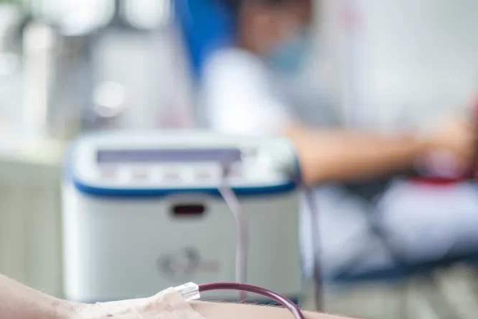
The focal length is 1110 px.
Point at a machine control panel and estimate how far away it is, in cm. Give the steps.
Pixel: (173, 161)
Edges: (69, 161), (293, 157)
Size in pixels = √((293 - 69)² + (161 - 157)²) = 224 px
Real size ≈ 24.3 cm
Distance = focal length × real size / size in pixels = 1110 × 24.3 / 224 = 120.4 cm
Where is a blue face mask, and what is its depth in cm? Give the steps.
Pixel: (290, 54)
Edges: (274, 67), (310, 39)
Size in pixels = √((310 - 274)² + (67 - 39)²) = 46 px
Real size ≈ 9.3 cm
Distance = focal length × real size / size in pixels = 1110 × 9.3 / 46 = 224.4 cm
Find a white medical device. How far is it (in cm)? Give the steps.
Pixel: (176, 214)
Edges: (63, 218), (297, 207)
Size in pixels = √((297 - 63)² + (218 - 207)²) = 234 px
Real size ≈ 24.7 cm
Distance = focal length × real size / size in pixels = 1110 × 24.7 / 234 = 117.2 cm
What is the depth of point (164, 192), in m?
1.151
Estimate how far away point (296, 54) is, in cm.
223.4
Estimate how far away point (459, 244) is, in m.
1.689
